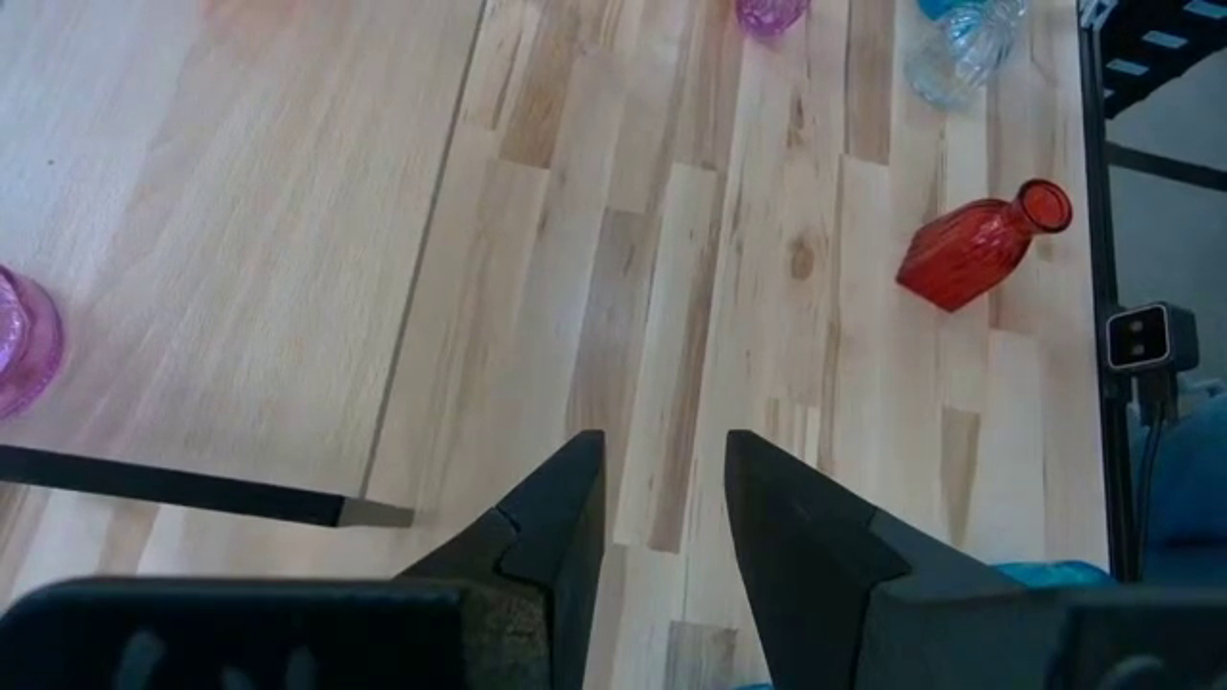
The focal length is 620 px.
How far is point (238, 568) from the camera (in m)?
0.36
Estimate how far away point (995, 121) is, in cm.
53.4
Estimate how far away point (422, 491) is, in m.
0.39
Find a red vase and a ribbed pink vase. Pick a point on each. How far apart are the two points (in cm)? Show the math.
Red vase: at (969, 248), depth ≈ 42.5 cm
Ribbed pink vase: at (31, 332), depth ≈ 22.3 cm
Gap across the image ≈ 45.9 cm
Depth gap = 42.5 - 22.3 = 20.2 cm
Total distance = sqrt(gap across the image^2 + depth gap^2) = sqrt(45.9^2 + 20.2^2) = 50.1 cm
